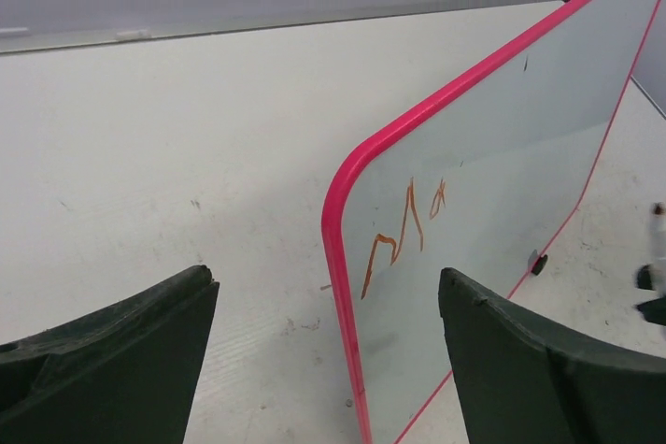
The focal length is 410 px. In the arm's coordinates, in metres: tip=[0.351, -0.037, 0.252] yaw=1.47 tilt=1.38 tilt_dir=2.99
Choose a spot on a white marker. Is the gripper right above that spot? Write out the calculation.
White marker: pixel (665, 276)
Going straight down, the gripper lands at: (258, 371)
Gap right in the image ≈ 0.159 m
Gap up in the image ≈ 0.014 m
Image right, in the arm's axes = (cos(yaw), sin(yaw)) = (cos(1.47), sin(1.47)) = (0.101, 0.995)
Image up, in the arm's axes = (-sin(yaw), cos(yaw)) = (-0.995, 0.101)
Move = gap right × image right + gap up × image up = 0.159 × (0.101, 0.995) + 0.014 × (-0.995, 0.101) = (0.002, 0.160) m
Target = tip + move = (0.351, -0.037) + (0.002, 0.160) = (0.353, 0.123) m
Distance to move = √(0.002² + 0.160²) = 0.160 m
Lined up (within 0.02 m)? 0.160 ≥ 0.02, so no
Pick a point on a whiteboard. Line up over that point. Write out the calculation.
Whiteboard: pixel (457, 189)
Going straight down, the gripper lands at: (258, 371)
Gap right in the image ≈ 0.070 m
Gap up in the image ≈ 0.059 m
Image right, in the arm's axes = (cos(yaw), sin(yaw)) = (cos(1.47), sin(1.47)) = (0.101, 0.995)
Image up, in the arm's axes = (-sin(yaw), cos(yaw)) = (-0.995, 0.101)
Move = gap right × image right + gap up × image up = 0.070 × (0.101, 0.995) + 0.059 × (-0.995, 0.101) = (-0.052, 0.076) m
Target = tip + move = (0.351, -0.037) + (-0.052, 0.076) = (0.299, 0.039) m
Distance to move = √((-0.052)² + 0.076²) = 0.092 m
Lined up to begin with (within 0.02 m)? 0.092 ≥ 0.02, so no
